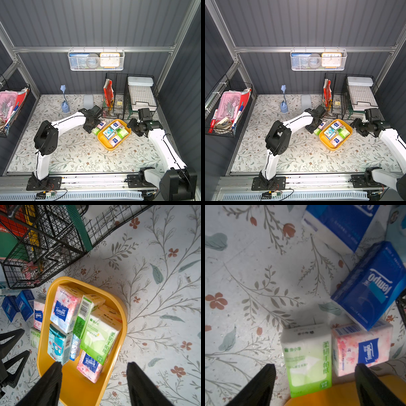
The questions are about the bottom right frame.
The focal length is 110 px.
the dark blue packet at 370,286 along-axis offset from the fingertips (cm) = 4
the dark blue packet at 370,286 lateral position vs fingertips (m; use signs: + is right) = 0.06
